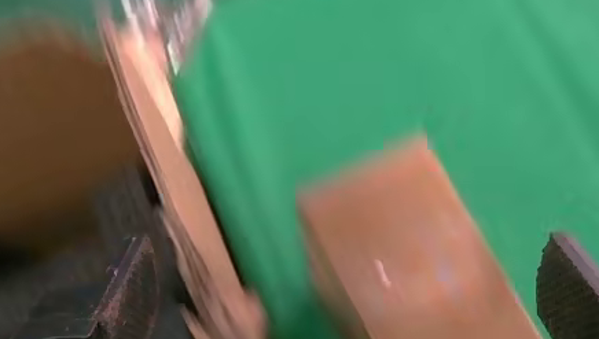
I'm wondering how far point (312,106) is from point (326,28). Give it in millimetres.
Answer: ~63 millimetres
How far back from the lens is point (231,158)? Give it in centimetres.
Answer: ~43.9 centimetres
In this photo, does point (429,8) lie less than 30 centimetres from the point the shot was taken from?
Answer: No
